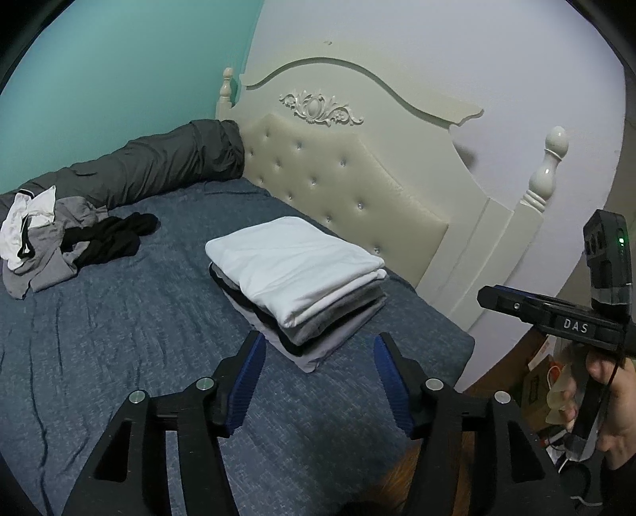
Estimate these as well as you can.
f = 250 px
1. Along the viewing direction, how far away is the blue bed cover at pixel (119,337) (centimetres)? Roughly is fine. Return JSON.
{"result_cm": 37}
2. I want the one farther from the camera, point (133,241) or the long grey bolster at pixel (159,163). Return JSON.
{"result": "long grey bolster at pixel (159,163)"}
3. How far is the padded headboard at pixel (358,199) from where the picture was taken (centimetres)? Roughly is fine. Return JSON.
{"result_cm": 68}
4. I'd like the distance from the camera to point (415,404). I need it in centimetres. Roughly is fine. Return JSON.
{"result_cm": 7}
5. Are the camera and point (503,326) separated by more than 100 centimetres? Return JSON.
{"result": false}
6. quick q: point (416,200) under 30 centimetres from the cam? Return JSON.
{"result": false}
